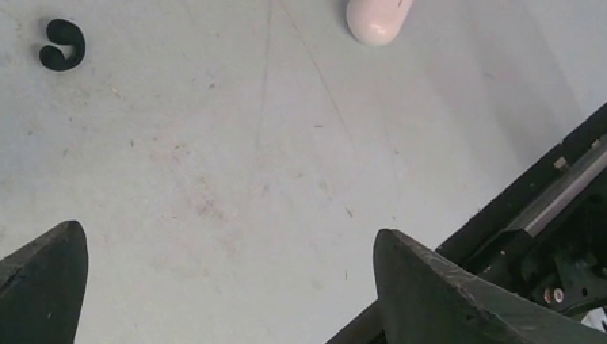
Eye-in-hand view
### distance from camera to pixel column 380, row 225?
~15.4 in.

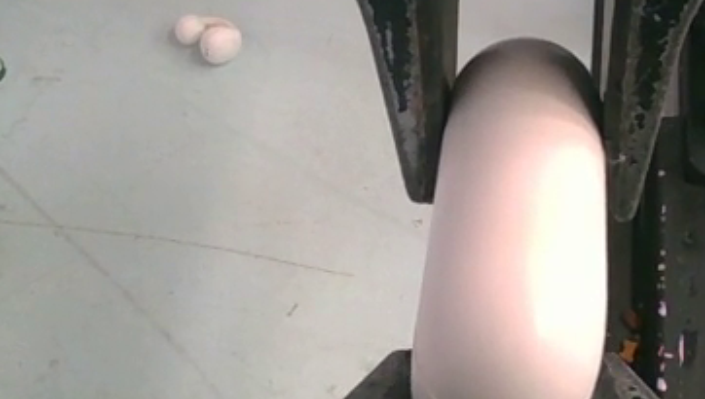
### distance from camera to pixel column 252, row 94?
~15.0 in.

